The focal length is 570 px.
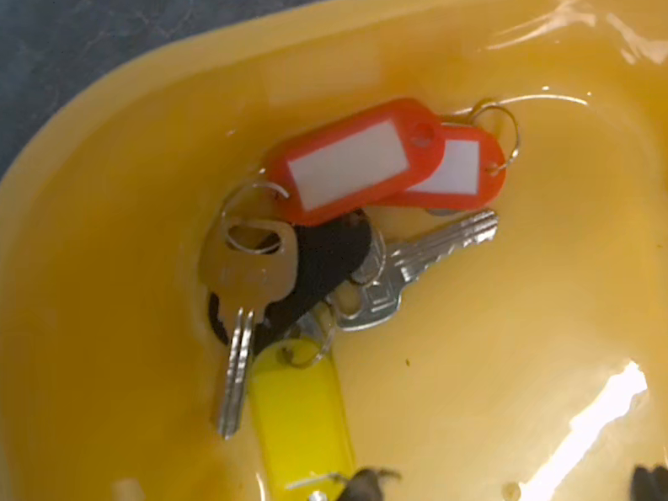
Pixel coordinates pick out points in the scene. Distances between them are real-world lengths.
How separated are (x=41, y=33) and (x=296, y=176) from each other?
0.252ft

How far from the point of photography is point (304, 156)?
0.160m

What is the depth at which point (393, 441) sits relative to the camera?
17.2cm

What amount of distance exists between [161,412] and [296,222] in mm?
51

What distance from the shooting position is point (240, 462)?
0.571ft

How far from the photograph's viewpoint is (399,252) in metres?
0.164

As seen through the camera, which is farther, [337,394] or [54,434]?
[337,394]

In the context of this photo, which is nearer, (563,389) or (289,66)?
(289,66)

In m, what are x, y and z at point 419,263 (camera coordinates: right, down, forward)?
(0.025, 0.003, 0.164)

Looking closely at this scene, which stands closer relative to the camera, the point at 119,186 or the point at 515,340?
the point at 119,186

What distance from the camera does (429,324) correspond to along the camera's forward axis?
167 mm

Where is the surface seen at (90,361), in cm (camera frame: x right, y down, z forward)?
(-4.5, 1.9, 13.5)

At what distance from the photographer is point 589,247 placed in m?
0.158

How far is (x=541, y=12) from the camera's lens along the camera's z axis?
0.109 metres

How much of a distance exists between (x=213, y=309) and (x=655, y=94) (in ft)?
0.432

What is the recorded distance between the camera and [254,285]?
0.546 feet

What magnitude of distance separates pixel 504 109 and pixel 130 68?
0.093 metres

